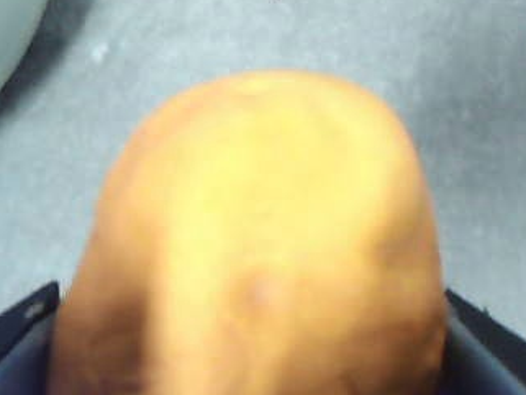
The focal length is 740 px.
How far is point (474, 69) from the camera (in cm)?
31.6
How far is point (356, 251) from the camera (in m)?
0.105
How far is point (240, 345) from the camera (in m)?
0.096
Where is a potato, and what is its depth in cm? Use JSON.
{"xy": [248, 310], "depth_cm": 9.7}
